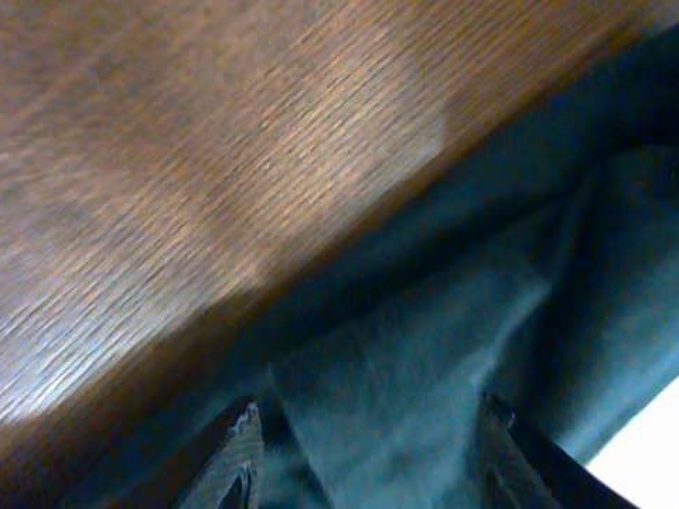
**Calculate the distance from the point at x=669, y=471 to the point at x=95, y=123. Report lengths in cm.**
34.5

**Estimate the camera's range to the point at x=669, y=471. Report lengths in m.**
0.267

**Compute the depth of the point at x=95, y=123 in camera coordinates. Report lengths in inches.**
3.7

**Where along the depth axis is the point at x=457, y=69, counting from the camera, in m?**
0.117

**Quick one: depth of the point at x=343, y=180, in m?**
0.118

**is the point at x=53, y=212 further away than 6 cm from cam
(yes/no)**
Yes

